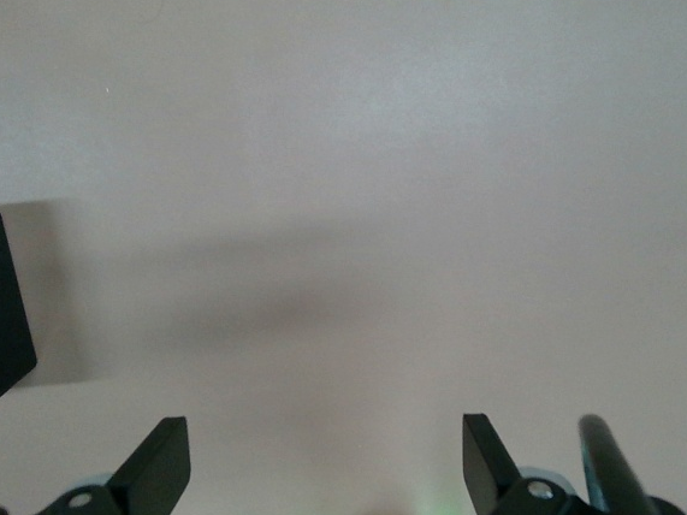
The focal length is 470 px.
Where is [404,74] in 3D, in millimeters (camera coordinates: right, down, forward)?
(75, -223, 559)

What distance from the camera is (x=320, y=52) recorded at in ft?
1.82

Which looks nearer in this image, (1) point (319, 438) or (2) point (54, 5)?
(2) point (54, 5)

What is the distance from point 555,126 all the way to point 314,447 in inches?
21.41

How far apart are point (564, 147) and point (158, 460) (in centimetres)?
58.8

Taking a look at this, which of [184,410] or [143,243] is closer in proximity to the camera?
[143,243]

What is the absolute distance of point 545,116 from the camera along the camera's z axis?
0.57 meters

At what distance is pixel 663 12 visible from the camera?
1.765ft

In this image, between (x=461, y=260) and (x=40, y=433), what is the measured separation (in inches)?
25.32

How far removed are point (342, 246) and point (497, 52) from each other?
304 millimetres

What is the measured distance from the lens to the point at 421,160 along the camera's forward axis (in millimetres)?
582

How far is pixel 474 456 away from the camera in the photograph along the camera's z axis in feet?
0.44

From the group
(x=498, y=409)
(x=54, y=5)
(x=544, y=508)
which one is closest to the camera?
(x=544, y=508)

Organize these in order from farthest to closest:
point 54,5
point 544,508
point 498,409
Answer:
point 498,409 > point 54,5 > point 544,508

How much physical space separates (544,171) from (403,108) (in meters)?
0.20

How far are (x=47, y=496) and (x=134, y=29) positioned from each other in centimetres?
66.8

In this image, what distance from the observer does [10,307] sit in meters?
0.59

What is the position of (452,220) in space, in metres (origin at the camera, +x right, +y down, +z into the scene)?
(0.142, -0.048, 0.598)

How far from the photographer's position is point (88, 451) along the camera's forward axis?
68.2cm

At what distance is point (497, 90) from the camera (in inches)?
22.11

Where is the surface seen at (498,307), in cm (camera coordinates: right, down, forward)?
(21.0, 6.7, 62.3)

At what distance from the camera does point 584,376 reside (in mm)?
643
